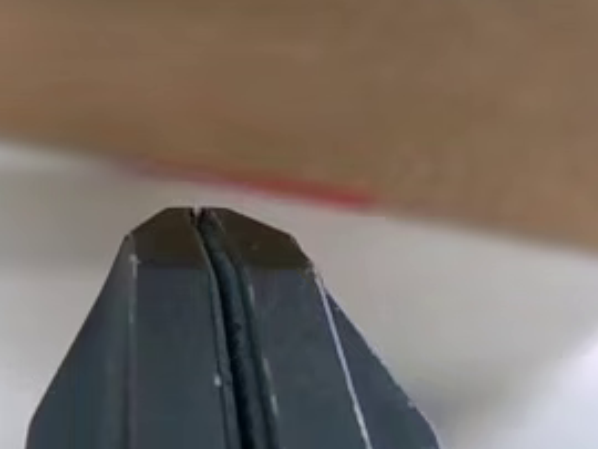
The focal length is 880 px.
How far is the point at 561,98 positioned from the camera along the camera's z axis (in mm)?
133

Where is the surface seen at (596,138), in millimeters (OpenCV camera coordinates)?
(44, -13, 140)

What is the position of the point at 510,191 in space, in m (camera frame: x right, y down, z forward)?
(0.034, -0.006, 0.153)

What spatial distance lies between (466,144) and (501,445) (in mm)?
48

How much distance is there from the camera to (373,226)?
159 millimetres

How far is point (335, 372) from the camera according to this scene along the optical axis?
0.067m

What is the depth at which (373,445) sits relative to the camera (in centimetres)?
6.3

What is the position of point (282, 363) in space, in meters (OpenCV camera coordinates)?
(-0.001, 0.010, 0.066)

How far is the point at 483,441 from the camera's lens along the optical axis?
0.145m

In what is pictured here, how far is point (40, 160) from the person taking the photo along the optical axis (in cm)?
15.2

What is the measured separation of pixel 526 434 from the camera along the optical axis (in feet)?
0.484

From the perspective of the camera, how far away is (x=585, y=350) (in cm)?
15.8

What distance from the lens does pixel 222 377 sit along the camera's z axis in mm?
65
